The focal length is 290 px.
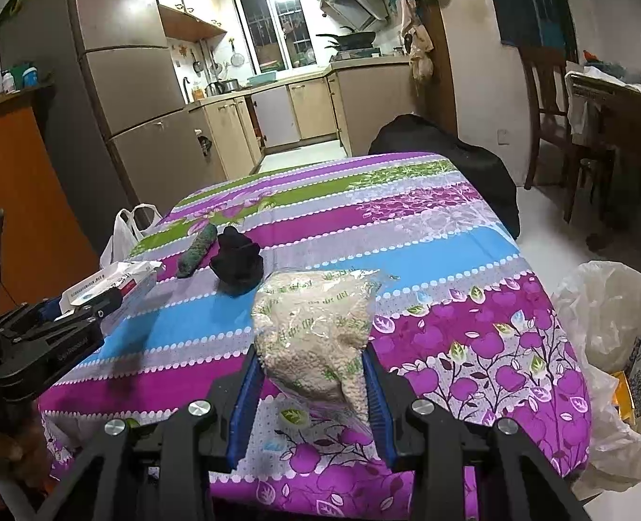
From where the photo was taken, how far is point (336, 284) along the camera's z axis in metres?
0.118

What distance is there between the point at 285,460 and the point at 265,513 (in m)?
0.037

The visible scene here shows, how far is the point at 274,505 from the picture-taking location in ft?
0.385

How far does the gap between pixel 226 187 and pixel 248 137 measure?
2072 mm

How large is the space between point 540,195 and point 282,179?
62.66 inches

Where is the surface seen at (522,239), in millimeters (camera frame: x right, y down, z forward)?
(884, -111, 1047)

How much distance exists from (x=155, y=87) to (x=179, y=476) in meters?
1.327

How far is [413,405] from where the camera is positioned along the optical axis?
0.232 ft

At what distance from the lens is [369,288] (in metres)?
0.115

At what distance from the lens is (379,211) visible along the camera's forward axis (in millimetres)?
358

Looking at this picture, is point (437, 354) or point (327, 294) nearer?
point (327, 294)

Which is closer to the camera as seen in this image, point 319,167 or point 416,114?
point 319,167

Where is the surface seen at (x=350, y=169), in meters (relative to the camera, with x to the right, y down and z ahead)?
(0.055, -0.165, 0.508)

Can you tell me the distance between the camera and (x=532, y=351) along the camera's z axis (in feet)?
0.524

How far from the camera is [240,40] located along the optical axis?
2.625m

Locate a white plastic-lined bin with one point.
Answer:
(618, 363)

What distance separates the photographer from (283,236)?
1.163ft

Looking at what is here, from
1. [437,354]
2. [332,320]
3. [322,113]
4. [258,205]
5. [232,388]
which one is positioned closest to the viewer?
[232,388]
